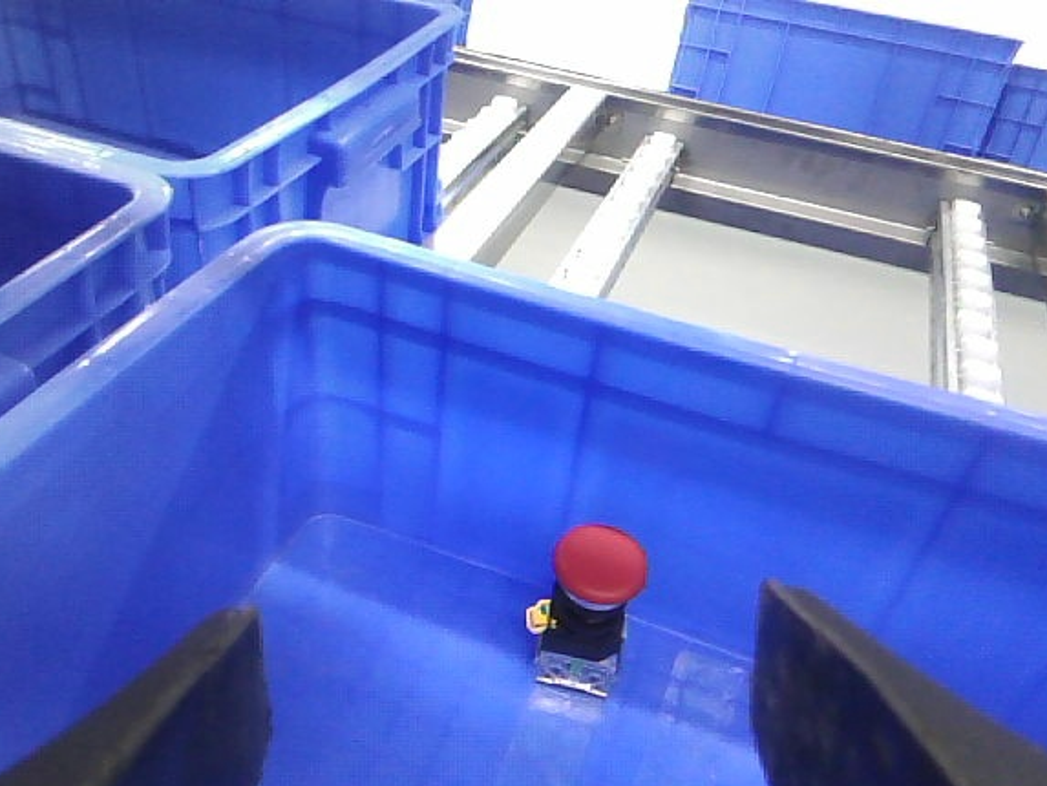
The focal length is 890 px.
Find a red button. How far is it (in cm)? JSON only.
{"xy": [600, 562], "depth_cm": 34.7}
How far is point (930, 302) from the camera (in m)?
0.755
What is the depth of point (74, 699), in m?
0.305
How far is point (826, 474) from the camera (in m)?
0.333
